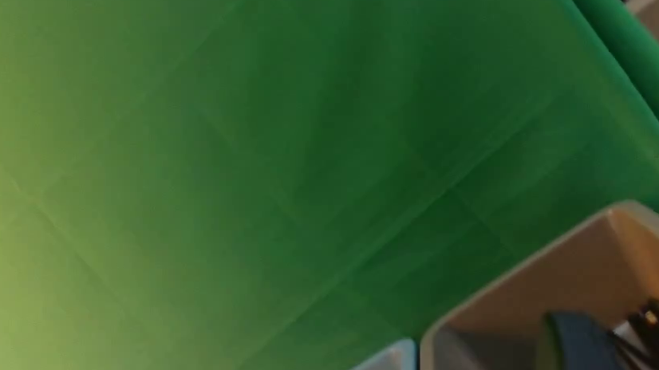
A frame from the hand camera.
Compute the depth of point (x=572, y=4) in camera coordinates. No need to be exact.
60 cm.

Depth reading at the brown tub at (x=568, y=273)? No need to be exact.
62 cm.

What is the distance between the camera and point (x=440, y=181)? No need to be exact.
65 cm.

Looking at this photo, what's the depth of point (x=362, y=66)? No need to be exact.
64 cm.

